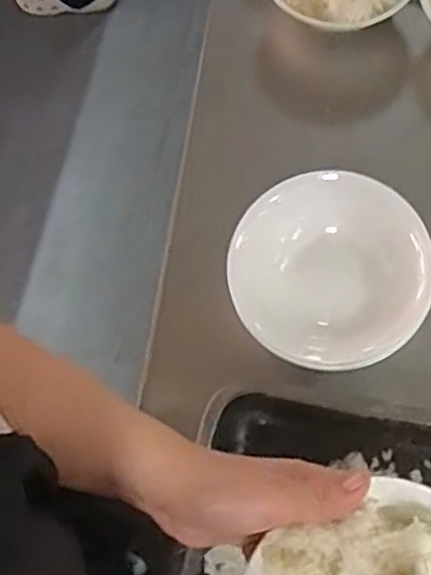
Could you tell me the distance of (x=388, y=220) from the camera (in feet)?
1.999

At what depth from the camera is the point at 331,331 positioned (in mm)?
592

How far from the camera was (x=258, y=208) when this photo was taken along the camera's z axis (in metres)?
0.611

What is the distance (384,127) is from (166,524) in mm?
470

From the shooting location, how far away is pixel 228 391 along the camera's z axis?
593 mm

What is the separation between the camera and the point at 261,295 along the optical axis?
595mm

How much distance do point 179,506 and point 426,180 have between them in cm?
41.7

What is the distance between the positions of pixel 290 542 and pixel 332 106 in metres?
0.490

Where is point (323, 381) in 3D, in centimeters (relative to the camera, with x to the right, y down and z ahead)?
(9.2, 7.5, 58.1)

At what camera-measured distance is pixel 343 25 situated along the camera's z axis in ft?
2.374

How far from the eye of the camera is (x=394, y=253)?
0.603 meters

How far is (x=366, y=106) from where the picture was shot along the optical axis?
2.456 feet

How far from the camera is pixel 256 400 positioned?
588 millimetres

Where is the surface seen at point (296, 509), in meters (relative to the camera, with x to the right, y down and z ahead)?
(0.052, 0.131, 0.437)

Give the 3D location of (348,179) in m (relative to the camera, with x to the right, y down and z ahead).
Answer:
(0.122, -0.099, 0.614)
